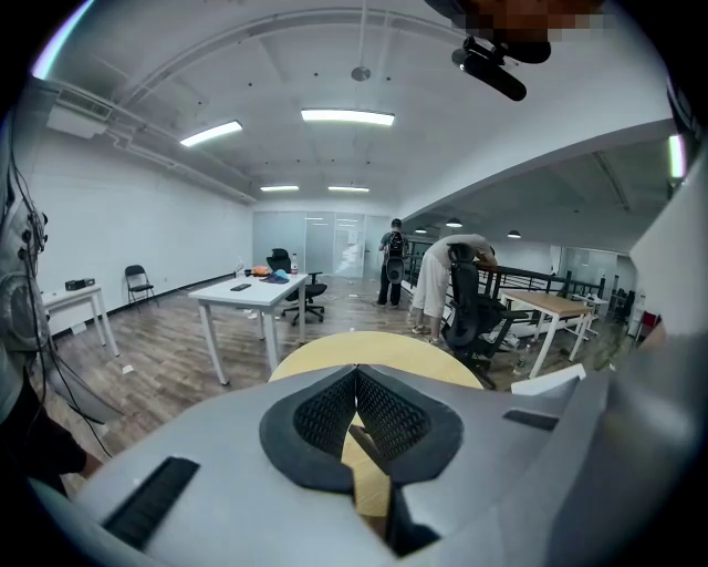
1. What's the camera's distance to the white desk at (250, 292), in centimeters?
98.6cm
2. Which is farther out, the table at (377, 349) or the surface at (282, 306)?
the surface at (282, 306)
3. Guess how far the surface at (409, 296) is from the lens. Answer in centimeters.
403.9cm
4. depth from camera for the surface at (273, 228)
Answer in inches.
225.5in
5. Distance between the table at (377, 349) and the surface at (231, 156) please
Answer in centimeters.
616.8cm
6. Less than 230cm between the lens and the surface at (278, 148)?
no
